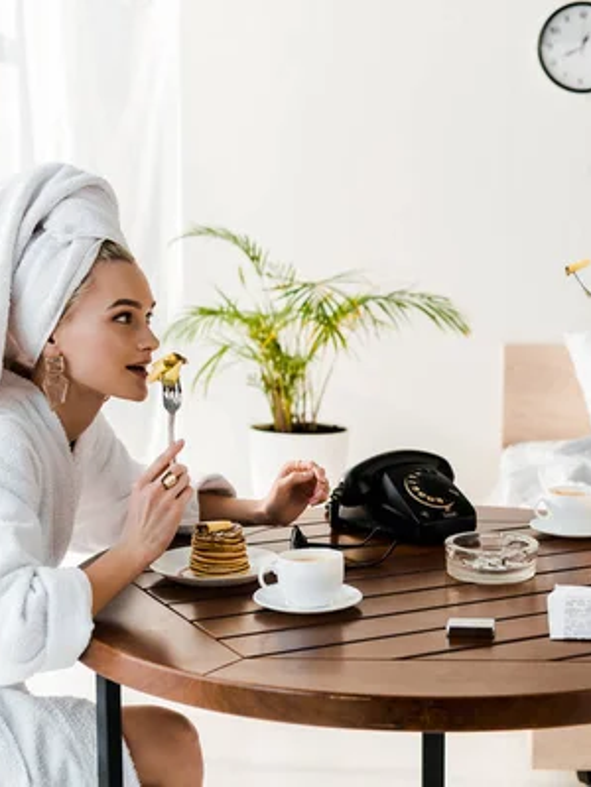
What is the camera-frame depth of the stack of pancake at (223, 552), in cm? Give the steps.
Edges: (189, 566), (250, 566)
Real size parallel to the image plane ≈ 8.2 cm
Size in pixels = 250 - 189 = 61 px
Focal length ≈ 1330 px
Depth = focal length * real size / size in pixels = 1330 * 8.2 / 61 = 178.8 cm
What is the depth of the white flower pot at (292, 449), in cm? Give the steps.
Edges: (249, 460), (347, 460)
Real size parallel to the image plane ≈ 30.6 cm
Size in pixels = 347 - 249 = 98 px
Depth = focal length * real size / size in pixels = 1330 * 30.6 / 98 = 415.3 cm
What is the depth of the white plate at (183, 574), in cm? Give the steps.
Edges: (150, 566), (265, 565)
Real size parallel to the image plane ≈ 15.5 cm
Size in pixels = sqrt((265 - 150)^2 + (566 - 565)^2) = 115 px
Depth = focal length * real size / size in pixels = 1330 * 15.5 / 115 = 179.3 cm
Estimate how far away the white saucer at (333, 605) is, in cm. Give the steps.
Edges: (252, 600), (363, 598)
Real size parallel to the image plane ≈ 13.6 cm
Size in pixels = sqrt((363 - 252)^2 + (600 - 598)^2) = 111 px
Depth = focal length * real size / size in pixels = 1330 * 13.6 / 111 = 163.0 cm
